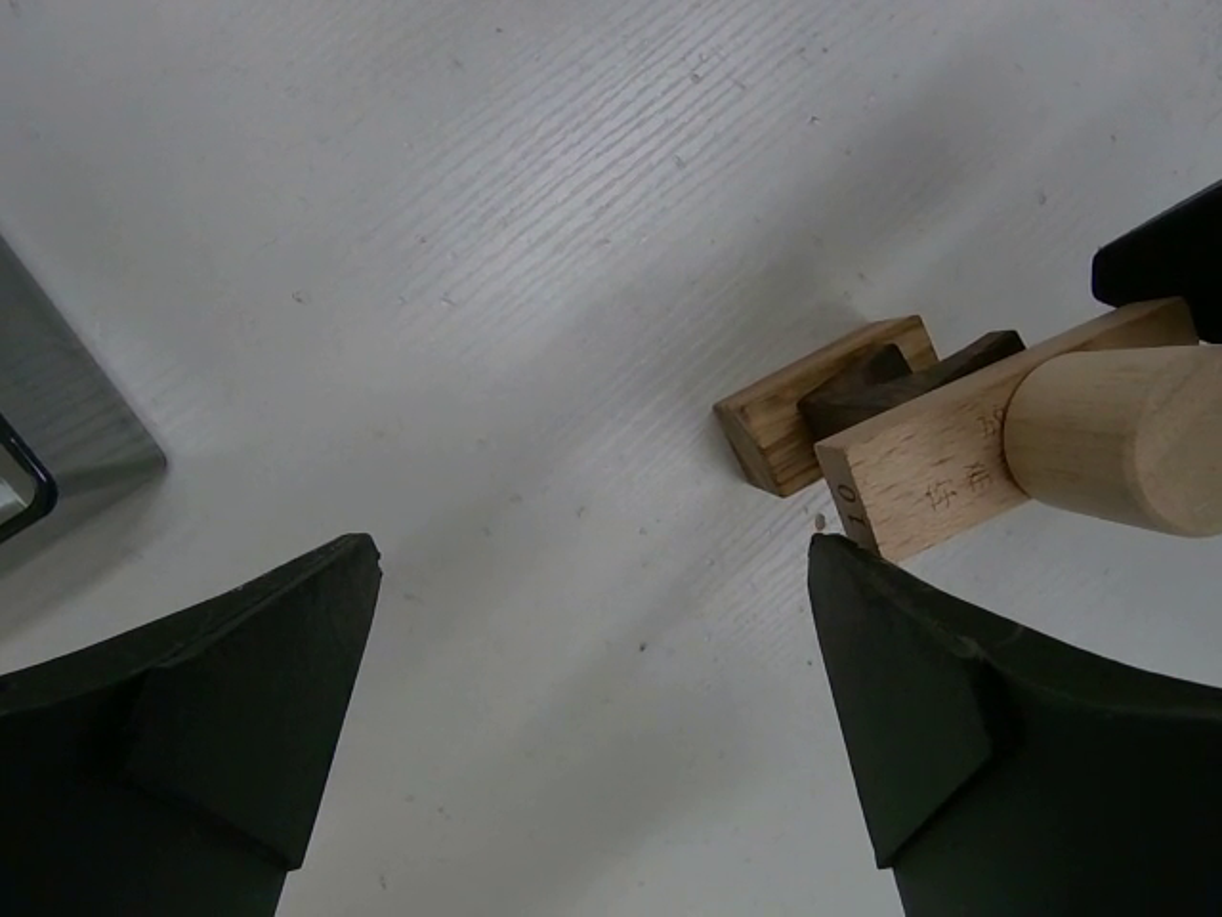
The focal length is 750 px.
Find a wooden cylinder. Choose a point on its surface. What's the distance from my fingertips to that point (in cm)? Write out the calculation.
Where the fingertips would meet: pixel (587, 550), depth ≈ 14.9 cm
Wooden cylinder: pixel (1114, 430), depth ≈ 11.1 cm
Ahead = object depth - fingertip depth = 11.1 - 14.9 = -3.8 cm
Right of the fingertips ≈ 8.1 cm
Down from the fingertips ≈ -2.2 cm
Straight-line distance = √(ahead² + right² + down²) = √((-3.8)² + 8.1² + (-2.2)²) = 9.2 cm
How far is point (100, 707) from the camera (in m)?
0.073
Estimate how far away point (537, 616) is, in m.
0.232
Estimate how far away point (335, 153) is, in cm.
21.0
